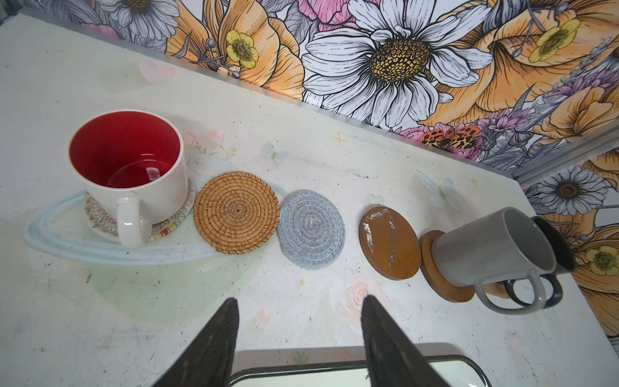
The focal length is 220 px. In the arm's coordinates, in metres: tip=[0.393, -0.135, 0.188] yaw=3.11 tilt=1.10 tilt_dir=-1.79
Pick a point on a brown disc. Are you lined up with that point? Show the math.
Brown disc: pixel (388, 237)
Spot straight below the gripper: (242, 332)
Error right in the image: about 0.207 m
Error up in the image: about 0.121 m
Image right, in the arm's axes = (cos(yaw), sin(yaw)) = (cos(3.11), sin(3.11)) = (-1.000, 0.032)
Image up, in the arm's axes = (-sin(yaw), cos(yaw)) = (-0.032, -1.000)
Move = error right * image right + error up * image up = 0.207 * (-1.000, 0.032) + 0.121 * (-0.032, -1.000) = (-0.211, -0.114) m
Target = tip + move = (0.393, -0.135) + (-0.211, -0.114) = (0.182, -0.249) m
Distance to move = sqrt((-0.211)^2 + (-0.114)^2) = 0.240 m
Lined up (within 0.02 m)? 0.240 >= 0.02, so no
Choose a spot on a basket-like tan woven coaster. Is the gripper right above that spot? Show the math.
Basket-like tan woven coaster: pixel (237, 206)
Spot straight below the gripper: (242, 332)
Error right in the image: about -0.027 m
Error up in the image: about 0.133 m
Image right, in the arm's axes = (cos(yaw), sin(yaw)) = (cos(3.11), sin(3.11)) = (-1.000, 0.032)
Image up, in the arm's axes = (-sin(yaw), cos(yaw)) = (-0.032, -1.000)
Move = error right * image right + error up * image up = -0.027 * (-1.000, 0.032) + 0.133 * (-0.032, -1.000) = (0.023, -0.134) m
Target = tip + move = (0.393, -0.135) + (0.023, -0.134) = (0.416, -0.269) m
Distance to move = sqrt(0.023^2 + (-0.134)^2) = 0.136 m
Lined up (within 0.02 m)? 0.136 >= 0.02, so no
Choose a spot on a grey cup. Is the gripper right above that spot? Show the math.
Grey cup: pixel (499, 247)
Spot straight below the gripper: (242, 332)
Error right in the image: about 0.290 m
Error up in the image: about 0.082 m
Image right, in the arm's axes = (cos(yaw), sin(yaw)) = (cos(3.11), sin(3.11)) = (-1.000, 0.032)
Image up, in the arm's axes = (-sin(yaw), cos(yaw)) = (-0.032, -1.000)
Move = error right * image right + error up * image up = 0.290 * (-1.000, 0.032) + 0.082 * (-0.032, -1.000) = (-0.293, -0.073) m
Target = tip + move = (0.393, -0.135) + (-0.293, -0.073) = (0.100, -0.208) m
Distance to move = sqrt((-0.293)^2 + (-0.073)^2) = 0.302 m
Lined up (within 0.02 m)? 0.302 >= 0.02, so no
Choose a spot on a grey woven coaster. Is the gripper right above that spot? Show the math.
Grey woven coaster: pixel (310, 227)
Spot straight below the gripper: (242, 332)
Error right in the image: about 0.076 m
Error up in the image: about 0.119 m
Image right, in the arm's axes = (cos(yaw), sin(yaw)) = (cos(3.11), sin(3.11)) = (-1.000, 0.032)
Image up, in the arm's axes = (-sin(yaw), cos(yaw)) = (-0.032, -1.000)
Move = error right * image right + error up * image up = 0.076 * (-1.000, 0.032) + 0.119 * (-0.032, -1.000) = (-0.080, -0.117) m
Target = tip + move = (0.393, -0.135) + (-0.080, -0.117) = (0.313, -0.252) m
Distance to move = sqrt((-0.080)^2 + (-0.117)^2) = 0.142 m
Lined up (within 0.02 m)? 0.142 >= 0.02, so no
